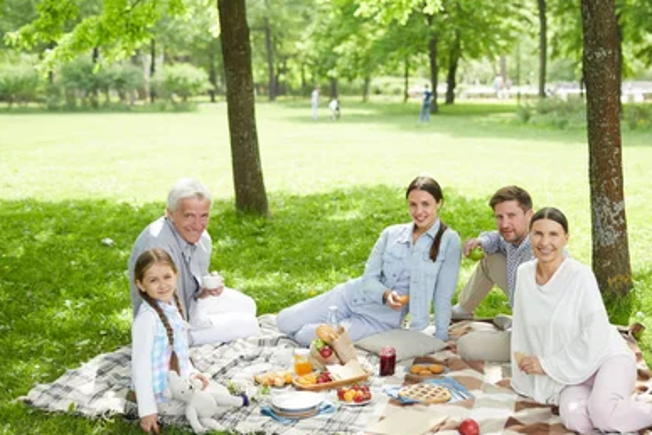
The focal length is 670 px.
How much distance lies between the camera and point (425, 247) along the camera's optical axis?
20.8 ft

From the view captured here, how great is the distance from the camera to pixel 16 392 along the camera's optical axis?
6.00 m

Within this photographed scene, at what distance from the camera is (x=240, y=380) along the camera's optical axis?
236 inches

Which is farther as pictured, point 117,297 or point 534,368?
point 117,297

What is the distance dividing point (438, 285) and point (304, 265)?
3561 mm

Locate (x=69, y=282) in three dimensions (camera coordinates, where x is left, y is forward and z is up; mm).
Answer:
(3244, 9040, -813)

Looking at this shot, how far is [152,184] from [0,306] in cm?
828

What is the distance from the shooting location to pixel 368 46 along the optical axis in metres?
46.3

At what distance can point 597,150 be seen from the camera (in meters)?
6.97

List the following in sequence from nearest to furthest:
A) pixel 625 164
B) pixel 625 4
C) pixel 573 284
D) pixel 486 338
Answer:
1. pixel 573 284
2. pixel 486 338
3. pixel 625 164
4. pixel 625 4

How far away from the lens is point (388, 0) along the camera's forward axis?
13.6 m

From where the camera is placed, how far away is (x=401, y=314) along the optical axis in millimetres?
6735

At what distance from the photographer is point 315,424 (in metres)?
5.16

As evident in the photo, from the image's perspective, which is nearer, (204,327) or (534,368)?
(534,368)

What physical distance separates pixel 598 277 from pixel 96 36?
31.9 ft

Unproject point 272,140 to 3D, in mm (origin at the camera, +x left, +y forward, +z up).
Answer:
(2088, 26642, 3020)

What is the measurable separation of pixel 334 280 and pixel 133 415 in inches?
154

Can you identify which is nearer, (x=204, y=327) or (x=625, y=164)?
(x=204, y=327)

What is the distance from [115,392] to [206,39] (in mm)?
63131

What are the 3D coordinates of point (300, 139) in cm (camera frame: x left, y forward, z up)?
(99, 2717, 316)

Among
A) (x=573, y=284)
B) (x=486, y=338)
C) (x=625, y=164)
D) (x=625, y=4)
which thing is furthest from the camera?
(x=625, y=4)

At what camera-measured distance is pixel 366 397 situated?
5.50m

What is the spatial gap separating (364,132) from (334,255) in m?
20.2
